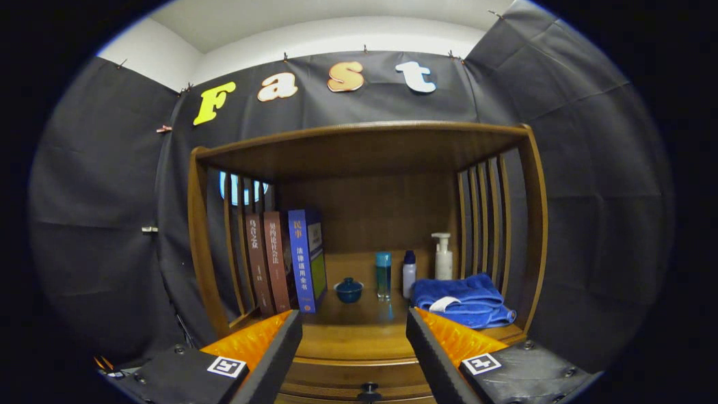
The countertop at column 355, row 342 closer than 70 cm to the lens? (yes/no)
Answer: yes
From this vantage point, how far off is the spot at column 262, row 225, in cm?
Answer: about 49.8 cm
For this image, determine the depth of the spot at column 375, row 159. Answer in cm.
Answer: about 52.7 cm
Which is the closer of the two, the spot at column 286, row 299 or the spot at column 520, row 193?
Answer: the spot at column 286, row 299
Who is nearer to the camera, the spot at column 180, row 156 or the spot at column 523, row 145?
Answer: the spot at column 523, row 145
